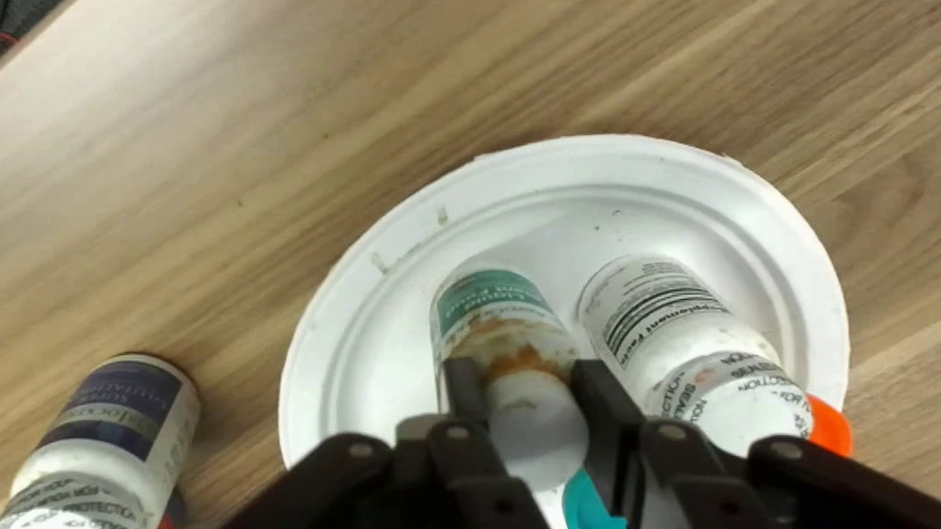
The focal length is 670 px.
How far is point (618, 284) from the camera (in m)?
0.23
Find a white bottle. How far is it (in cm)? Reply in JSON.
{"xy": [99, 471], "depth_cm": 20.3}
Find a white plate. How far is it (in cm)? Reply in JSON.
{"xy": [607, 197], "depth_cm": 23.0}
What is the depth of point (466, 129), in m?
0.23
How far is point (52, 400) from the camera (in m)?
0.27
